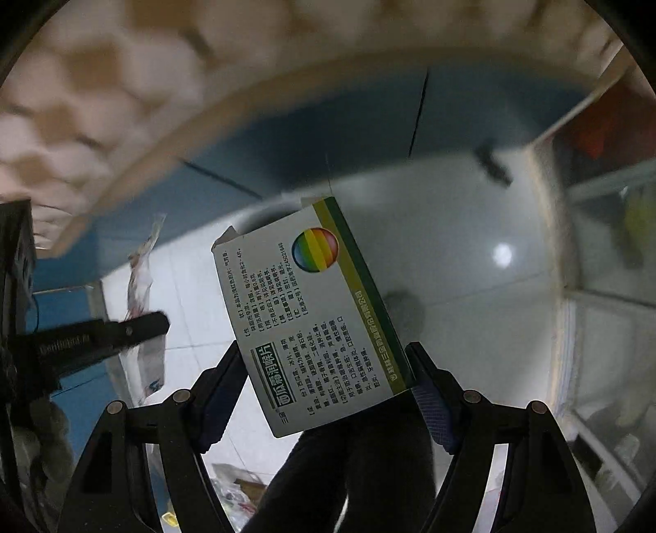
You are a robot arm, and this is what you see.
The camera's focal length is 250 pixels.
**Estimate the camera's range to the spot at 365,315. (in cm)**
10.5 cm

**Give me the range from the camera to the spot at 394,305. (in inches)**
22.8 in

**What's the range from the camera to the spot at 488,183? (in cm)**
50.3 cm

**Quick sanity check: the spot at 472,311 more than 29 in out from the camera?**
no

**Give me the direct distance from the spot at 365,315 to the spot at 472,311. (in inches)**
21.9 in

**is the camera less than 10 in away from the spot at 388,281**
no

